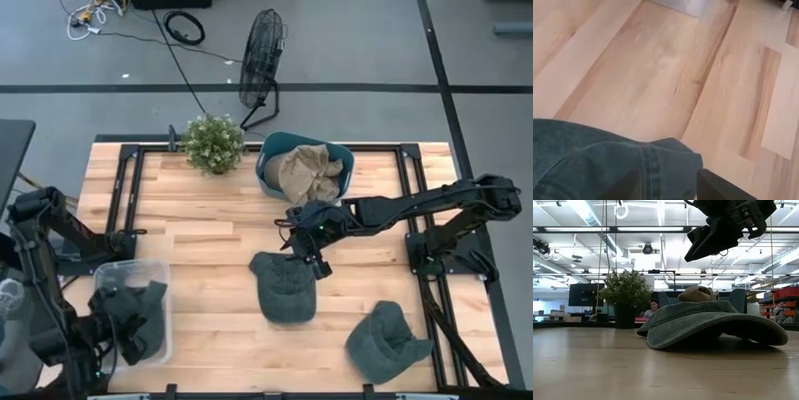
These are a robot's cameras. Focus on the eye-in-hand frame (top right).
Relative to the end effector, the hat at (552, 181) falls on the left.
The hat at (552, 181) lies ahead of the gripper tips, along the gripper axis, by eighty millimetres.
